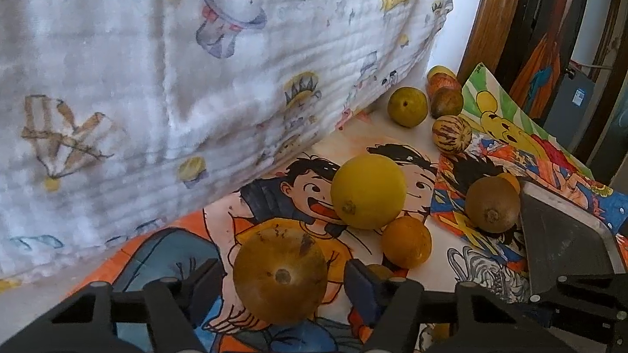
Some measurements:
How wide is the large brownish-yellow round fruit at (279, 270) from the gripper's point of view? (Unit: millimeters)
47
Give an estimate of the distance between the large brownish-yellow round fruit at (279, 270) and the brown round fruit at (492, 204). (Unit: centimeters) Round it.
21
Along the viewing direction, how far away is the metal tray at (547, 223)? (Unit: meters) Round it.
0.29
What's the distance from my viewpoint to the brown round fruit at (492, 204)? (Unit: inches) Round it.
10
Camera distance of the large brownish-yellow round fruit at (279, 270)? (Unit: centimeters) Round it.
15
